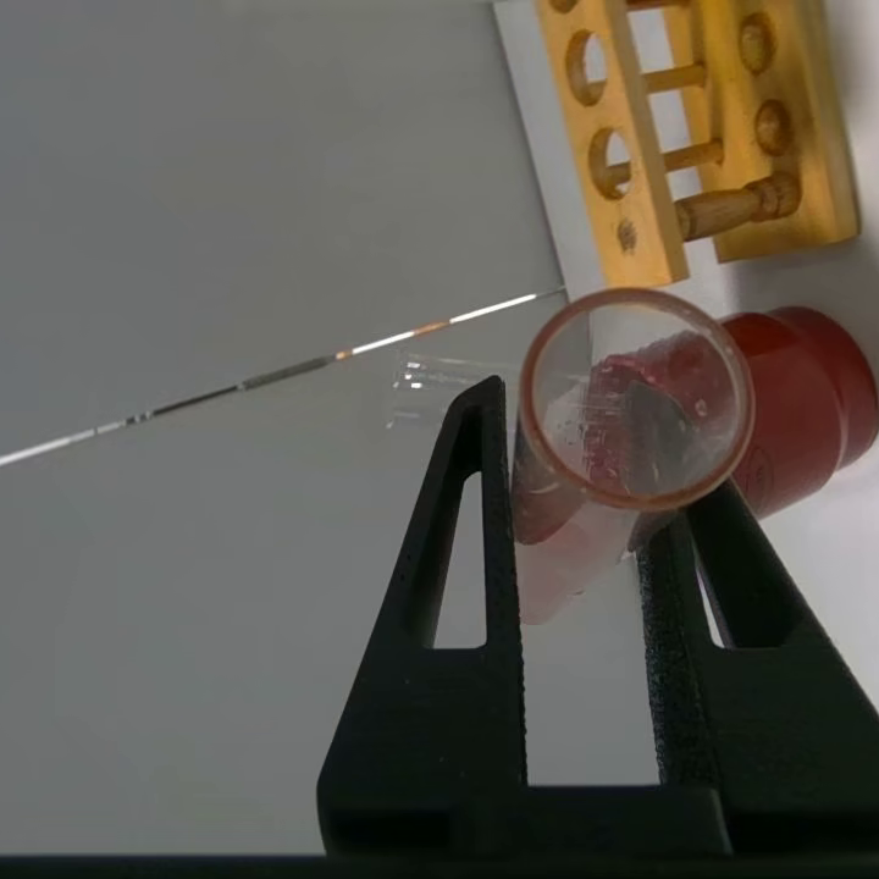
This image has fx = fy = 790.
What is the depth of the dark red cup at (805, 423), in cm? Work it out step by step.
Actual size ≈ 7.3 cm
Edges: (799, 307), (809, 495)
Apparent size = √((809 - 799)² + (495 - 307)²) = 188 px
Distance = focal length × actual size / apparent size = 790 × 7.3 / 188 = 30.7 cm
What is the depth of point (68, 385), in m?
0.377
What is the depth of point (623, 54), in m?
0.233
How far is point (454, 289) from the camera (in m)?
0.452
